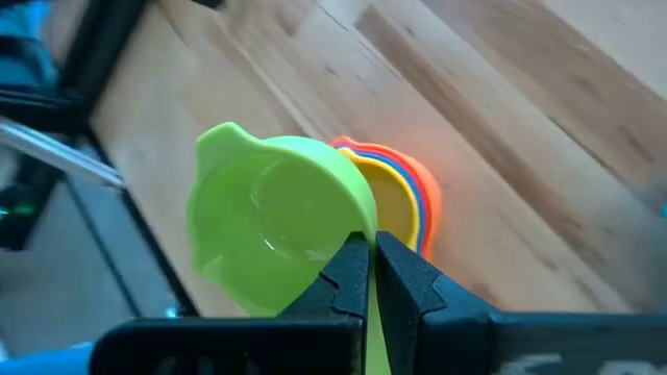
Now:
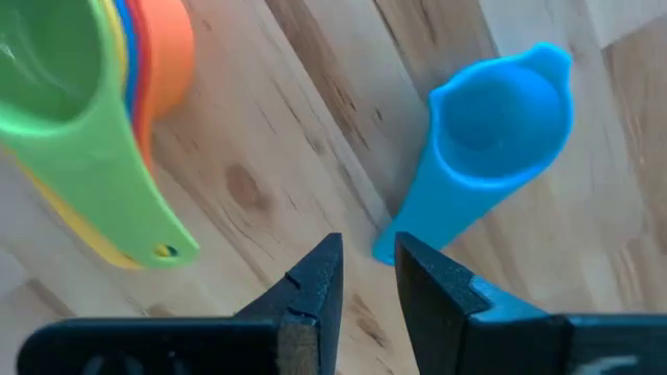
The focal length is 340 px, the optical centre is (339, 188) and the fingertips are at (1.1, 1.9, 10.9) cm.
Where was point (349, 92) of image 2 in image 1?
[573, 216]
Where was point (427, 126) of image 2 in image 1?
out of view
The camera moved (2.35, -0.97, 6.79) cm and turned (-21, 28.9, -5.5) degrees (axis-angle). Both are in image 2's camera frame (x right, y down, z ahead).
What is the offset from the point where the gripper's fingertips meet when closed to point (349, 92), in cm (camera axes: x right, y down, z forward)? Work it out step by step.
Match in image 1: (573, 216)
Lens distortion: small, but the parallax is too slight for a reliable depth
Depth by eye: about 17.5 cm
Right of the camera = (x - centre x) * depth / focal length = (349 - 339) * 17.5 / 340 = 0.5 cm
Down from the camera = (y - centre y) * depth / focal length = (92 - 188) * 17.5 / 340 = -4.9 cm
From the fingertips = (right, down, depth) - fingertips = (0.5, -4.9, 17.5) - (1.1, 1.9, 10.9) = (-0.6, -6.8, 6.6) cm
Between the fingers? no
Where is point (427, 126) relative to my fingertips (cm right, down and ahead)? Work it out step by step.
Match in image 1: out of view, so can't triangulate
Depth by eye: about 18.2 cm
Right of the camera = (x - centre x) * depth / focal length = (427 - 339) * 18.2 / 340 = 4.7 cm
Down from the camera = (y - centre y) * depth / focal length = (126 - 188) * 18.2 / 340 = -3.3 cm
From the fingertips = (right, down, depth) - fingertips = (4.7, -3.3, 18.2) - (1.1, 1.9, 10.9) = (3.6, -5.2, 7.3) cm
Between the fingers? no
